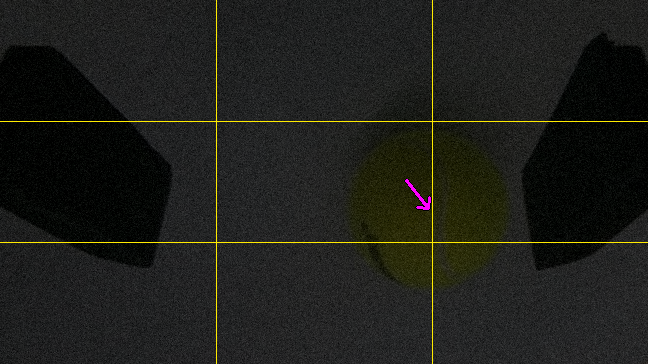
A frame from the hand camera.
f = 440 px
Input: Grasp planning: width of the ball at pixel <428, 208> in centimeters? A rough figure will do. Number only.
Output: 6
